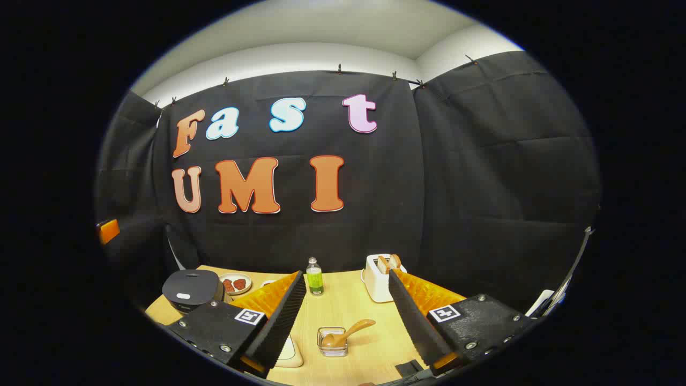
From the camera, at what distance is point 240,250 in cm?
79.9

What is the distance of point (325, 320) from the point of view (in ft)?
1.46

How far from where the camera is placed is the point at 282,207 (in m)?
0.81

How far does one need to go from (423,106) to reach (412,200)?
2.347 feet

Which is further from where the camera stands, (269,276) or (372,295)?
(269,276)

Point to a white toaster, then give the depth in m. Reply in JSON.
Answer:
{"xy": [381, 275], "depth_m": 0.526}

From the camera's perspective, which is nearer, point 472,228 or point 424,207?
point 472,228

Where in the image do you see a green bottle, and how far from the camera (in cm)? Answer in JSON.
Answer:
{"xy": [314, 277], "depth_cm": 60.7}

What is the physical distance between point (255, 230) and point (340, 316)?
62.8cm

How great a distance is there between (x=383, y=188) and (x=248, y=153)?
0.74 m

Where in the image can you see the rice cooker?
(193,289)

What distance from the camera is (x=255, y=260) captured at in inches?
32.12

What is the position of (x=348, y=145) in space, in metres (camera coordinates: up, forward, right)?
(0.298, 0.834, 0.021)

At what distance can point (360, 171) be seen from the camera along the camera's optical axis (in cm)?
85.7

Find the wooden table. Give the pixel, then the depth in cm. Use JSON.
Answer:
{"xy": [364, 305], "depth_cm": 52.9}

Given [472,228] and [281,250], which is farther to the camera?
[281,250]

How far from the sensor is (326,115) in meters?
0.80

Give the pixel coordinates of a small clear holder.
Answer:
[332,343]

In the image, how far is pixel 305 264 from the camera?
85.7cm

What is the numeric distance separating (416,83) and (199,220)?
178.4cm

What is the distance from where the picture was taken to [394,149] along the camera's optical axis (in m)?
0.88

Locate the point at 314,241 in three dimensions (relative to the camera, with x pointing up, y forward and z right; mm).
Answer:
(-262, 852, -156)
